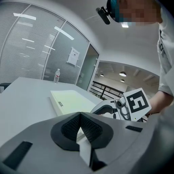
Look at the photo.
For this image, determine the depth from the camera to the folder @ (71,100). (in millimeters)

about 300 millimeters

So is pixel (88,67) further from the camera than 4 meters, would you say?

no

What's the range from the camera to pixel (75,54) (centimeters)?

about 134.2 centimeters

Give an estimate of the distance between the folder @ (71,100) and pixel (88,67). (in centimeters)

about 202.3 centimeters

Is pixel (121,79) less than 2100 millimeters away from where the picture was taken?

no

